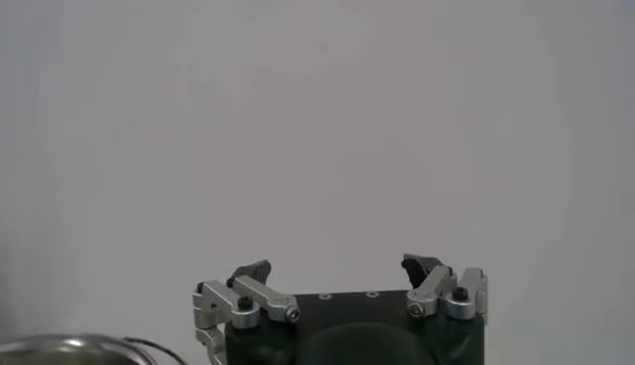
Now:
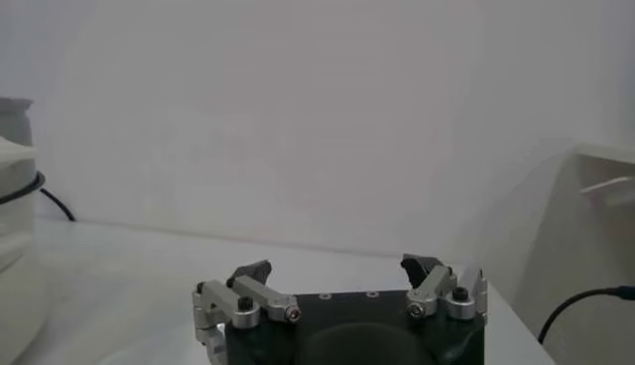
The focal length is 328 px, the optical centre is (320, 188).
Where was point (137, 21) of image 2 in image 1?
[266, 207]
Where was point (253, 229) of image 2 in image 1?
out of view
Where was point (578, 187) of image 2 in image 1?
out of view
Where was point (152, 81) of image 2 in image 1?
[277, 267]
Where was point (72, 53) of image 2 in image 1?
[209, 233]
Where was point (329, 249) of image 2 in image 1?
out of view
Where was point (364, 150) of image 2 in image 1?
out of view
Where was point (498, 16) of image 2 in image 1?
out of view
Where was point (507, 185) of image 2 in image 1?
out of view
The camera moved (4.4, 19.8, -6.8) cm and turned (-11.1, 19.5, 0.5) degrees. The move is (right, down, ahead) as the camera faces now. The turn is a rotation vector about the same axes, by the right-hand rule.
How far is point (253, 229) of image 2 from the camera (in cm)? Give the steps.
In image 1: out of view, so can't triangulate
Depth by eye ≈ 57.4 cm
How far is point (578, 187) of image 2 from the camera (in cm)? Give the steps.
In image 1: out of view, so can't triangulate
Depth by eye ≈ 47.3 cm
